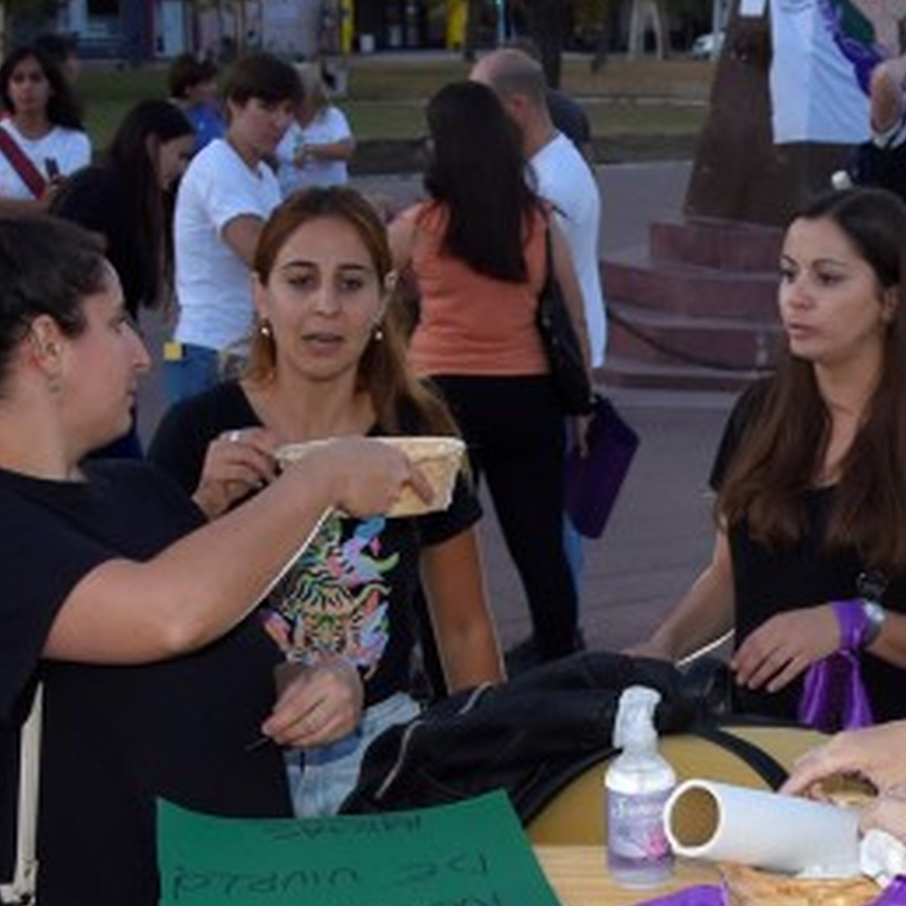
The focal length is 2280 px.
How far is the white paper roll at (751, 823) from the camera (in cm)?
244.7
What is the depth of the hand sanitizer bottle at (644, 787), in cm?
263.5
